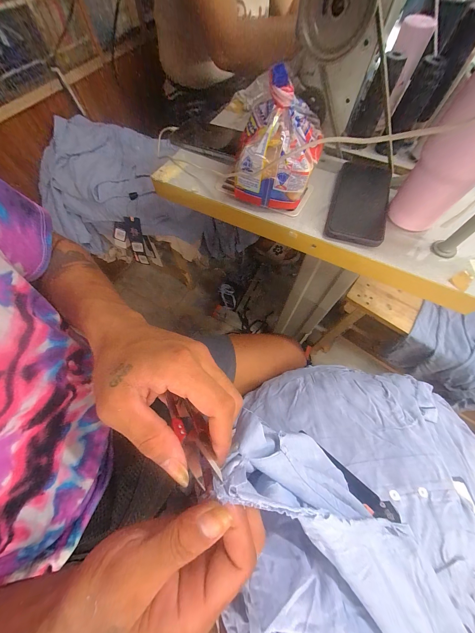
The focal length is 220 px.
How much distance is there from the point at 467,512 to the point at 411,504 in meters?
0.074

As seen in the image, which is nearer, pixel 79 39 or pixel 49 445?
pixel 49 445

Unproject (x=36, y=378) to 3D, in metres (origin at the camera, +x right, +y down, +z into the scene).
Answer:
(-0.197, 0.061, 0.217)

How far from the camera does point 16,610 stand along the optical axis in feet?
0.555

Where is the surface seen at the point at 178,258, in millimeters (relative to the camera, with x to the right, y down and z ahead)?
(-239, -234, 899)

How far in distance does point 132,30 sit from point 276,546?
124.4 centimetres

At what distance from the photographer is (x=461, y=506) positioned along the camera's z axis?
287mm

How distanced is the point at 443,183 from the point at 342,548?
1.337 ft

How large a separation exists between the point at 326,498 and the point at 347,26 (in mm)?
581

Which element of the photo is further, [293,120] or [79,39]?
[79,39]

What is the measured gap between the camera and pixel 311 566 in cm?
22.8

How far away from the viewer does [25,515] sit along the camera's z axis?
0.210 meters

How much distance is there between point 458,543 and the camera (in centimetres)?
27.0

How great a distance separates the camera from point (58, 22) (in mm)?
557

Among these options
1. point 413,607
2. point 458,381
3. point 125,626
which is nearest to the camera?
point 125,626

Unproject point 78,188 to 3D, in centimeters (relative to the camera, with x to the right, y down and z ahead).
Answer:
(-47.3, -38.1, 66.1)

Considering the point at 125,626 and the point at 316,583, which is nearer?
the point at 125,626

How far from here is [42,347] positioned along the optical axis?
22.7 cm

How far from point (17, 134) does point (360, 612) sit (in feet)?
3.710

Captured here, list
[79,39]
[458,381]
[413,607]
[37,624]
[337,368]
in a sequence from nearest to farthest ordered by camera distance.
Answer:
[37,624], [413,607], [337,368], [458,381], [79,39]

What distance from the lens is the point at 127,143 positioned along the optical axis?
2.243 ft

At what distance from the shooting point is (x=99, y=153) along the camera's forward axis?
0.670 meters

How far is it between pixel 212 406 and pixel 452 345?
2.169 ft
